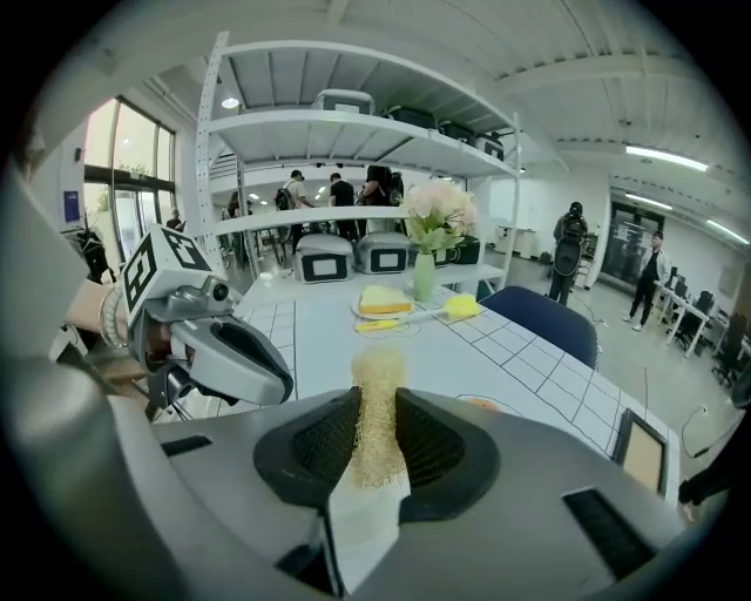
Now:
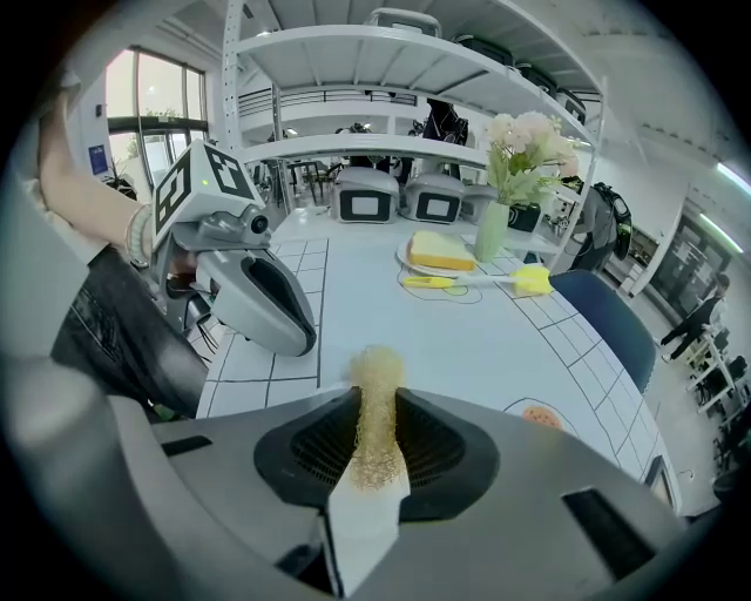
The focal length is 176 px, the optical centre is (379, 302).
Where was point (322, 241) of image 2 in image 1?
[290, 302]
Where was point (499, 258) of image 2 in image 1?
[435, 295]
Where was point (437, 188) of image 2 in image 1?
[385, 244]
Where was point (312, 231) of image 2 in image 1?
[280, 294]
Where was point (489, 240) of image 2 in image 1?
[422, 283]
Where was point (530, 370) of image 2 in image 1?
[465, 373]
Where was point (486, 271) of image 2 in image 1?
[425, 308]
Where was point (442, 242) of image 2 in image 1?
[385, 292]
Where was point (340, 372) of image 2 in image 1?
hidden
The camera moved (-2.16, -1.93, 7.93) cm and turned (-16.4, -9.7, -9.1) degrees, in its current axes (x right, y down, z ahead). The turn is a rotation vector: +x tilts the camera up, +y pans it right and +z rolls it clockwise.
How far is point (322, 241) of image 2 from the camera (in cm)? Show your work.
Same point in image 1: (290, 302)
Lens distortion: small
Without the rotation = (290, 302) rotated by (16.4, 9.7, 9.1) degrees = (326, 240)
Disparity in x = 326 - 322 = 4 px, too small to triangulate
Depth ≈ 40.3 cm
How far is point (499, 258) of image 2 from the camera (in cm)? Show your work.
Same point in image 1: (435, 295)
Lens distortion: too large to triangulate
Depth ≈ 36.9 cm
